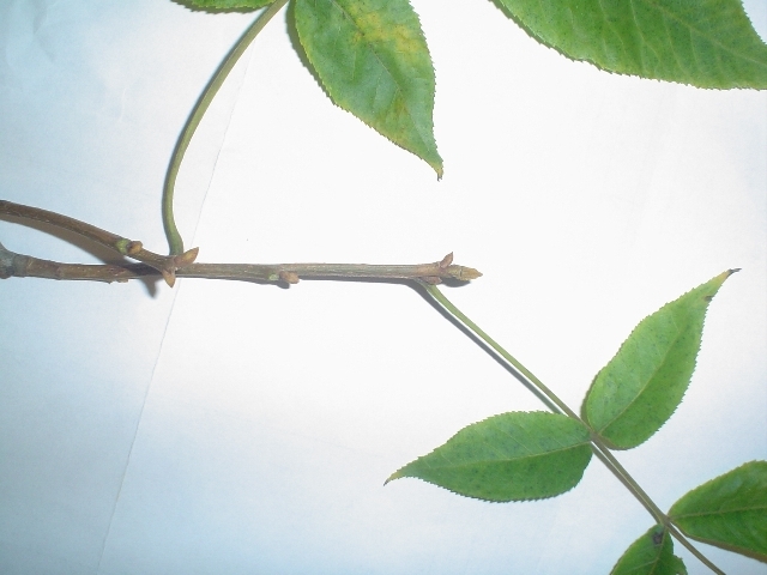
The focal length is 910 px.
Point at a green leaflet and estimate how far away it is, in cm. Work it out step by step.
Location: (508, 458)
Opposite edges: (386, 482), (590, 448)
Size in the image = √((590 − 386)² + (482 − 448)²) = 207 px
Real size ≈ 6.4 cm
Distance = focal length × real size / size in the image = 910 × 6.4 / 207 = 28.1 cm
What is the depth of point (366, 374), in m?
0.318
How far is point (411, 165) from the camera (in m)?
0.317
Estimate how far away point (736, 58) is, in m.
0.273
